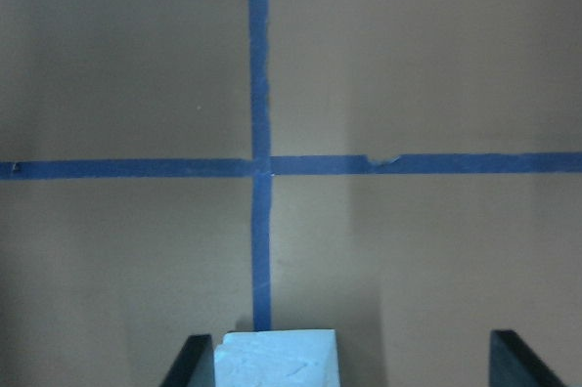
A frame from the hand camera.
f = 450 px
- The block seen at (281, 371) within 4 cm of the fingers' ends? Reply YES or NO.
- NO
